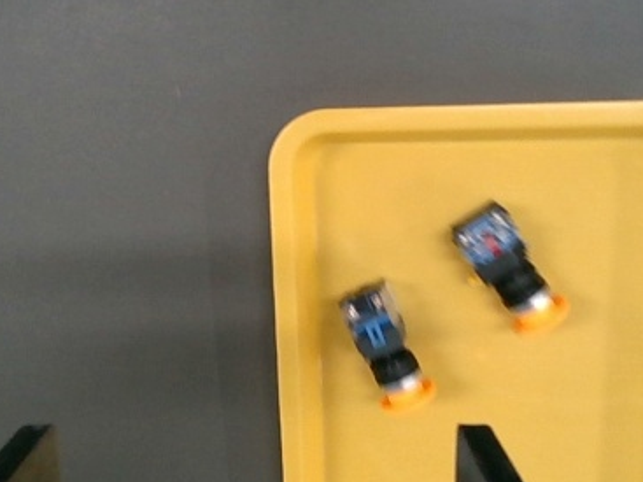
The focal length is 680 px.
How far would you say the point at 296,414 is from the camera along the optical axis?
0.464 m

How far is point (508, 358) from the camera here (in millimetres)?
460

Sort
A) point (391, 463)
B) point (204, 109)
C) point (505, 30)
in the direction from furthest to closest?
point (391, 463) → point (204, 109) → point (505, 30)

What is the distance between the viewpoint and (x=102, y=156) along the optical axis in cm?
46.1

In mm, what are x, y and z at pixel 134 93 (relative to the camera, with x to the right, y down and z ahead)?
(-127, -99, 448)

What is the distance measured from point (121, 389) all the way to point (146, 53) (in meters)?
0.246

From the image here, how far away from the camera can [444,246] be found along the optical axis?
44.6 centimetres

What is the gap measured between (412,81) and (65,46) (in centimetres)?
23.4

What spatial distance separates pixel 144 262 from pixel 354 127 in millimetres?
182

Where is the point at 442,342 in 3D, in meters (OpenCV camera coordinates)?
(0.080, 0.068, 0.463)

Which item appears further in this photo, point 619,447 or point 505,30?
point 619,447

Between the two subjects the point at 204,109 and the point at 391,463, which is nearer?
the point at 204,109

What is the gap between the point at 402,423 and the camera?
48.0cm

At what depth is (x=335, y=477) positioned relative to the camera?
0.496m

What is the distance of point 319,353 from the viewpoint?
1.549 feet

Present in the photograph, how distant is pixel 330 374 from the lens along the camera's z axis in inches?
18.75

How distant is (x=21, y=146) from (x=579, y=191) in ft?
1.232

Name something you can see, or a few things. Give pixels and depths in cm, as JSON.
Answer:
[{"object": "yellow tray", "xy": [635, 162], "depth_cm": 41.9}]
